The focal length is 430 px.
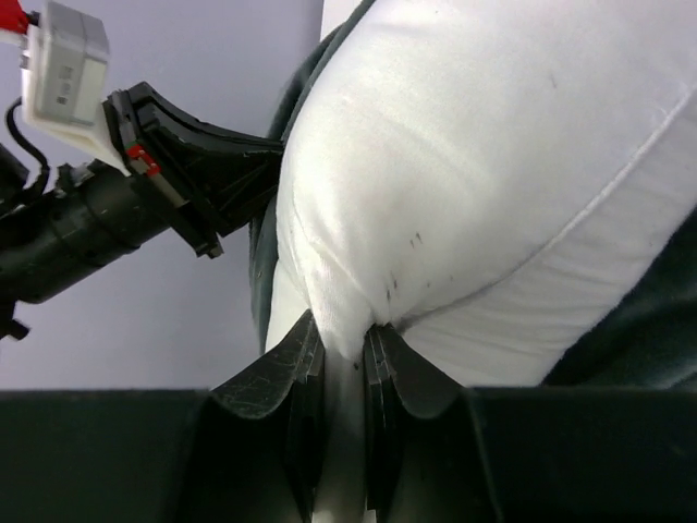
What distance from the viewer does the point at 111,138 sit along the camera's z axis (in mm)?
238

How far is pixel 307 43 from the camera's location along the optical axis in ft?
2.607

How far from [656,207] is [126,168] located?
0.858 ft

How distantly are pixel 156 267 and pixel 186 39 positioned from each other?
0.375m

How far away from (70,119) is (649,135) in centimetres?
26.7

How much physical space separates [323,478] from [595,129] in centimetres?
16.6

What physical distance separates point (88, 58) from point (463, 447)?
24.0 cm

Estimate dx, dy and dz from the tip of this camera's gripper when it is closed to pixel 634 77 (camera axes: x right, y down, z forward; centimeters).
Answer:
(11.8, -9.2, 2.0)

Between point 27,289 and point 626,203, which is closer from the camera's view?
point 626,203

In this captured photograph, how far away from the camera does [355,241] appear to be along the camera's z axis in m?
0.137

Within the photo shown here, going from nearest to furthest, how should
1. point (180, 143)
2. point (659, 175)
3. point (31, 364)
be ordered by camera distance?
1. point (659, 175)
2. point (180, 143)
3. point (31, 364)

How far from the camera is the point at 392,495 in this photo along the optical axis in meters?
0.066

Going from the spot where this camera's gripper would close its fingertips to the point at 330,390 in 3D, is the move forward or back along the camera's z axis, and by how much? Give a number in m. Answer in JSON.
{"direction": "back", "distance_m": 0.041}

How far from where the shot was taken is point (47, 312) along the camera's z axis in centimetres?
64.3

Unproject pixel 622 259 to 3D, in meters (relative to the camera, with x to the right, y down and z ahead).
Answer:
(0.120, 0.000, 0.184)

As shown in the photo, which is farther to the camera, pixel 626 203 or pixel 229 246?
pixel 229 246

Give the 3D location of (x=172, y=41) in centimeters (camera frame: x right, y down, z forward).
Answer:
(-27.7, -34.8, 67.8)

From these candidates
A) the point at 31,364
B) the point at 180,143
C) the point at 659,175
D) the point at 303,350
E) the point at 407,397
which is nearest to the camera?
the point at 407,397

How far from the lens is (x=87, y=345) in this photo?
678mm

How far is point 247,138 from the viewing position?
11.77 inches

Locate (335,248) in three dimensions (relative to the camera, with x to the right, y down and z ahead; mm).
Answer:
(-3, -3, 134)

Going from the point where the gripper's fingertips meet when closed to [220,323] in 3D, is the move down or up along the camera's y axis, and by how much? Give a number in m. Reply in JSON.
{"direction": "down", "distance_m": 0.097}

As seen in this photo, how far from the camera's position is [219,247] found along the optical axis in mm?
299

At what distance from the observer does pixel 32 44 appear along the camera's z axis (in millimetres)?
189

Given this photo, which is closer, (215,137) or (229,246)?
(215,137)

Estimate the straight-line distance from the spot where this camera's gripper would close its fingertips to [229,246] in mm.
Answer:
660

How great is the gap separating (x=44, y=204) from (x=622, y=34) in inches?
12.49
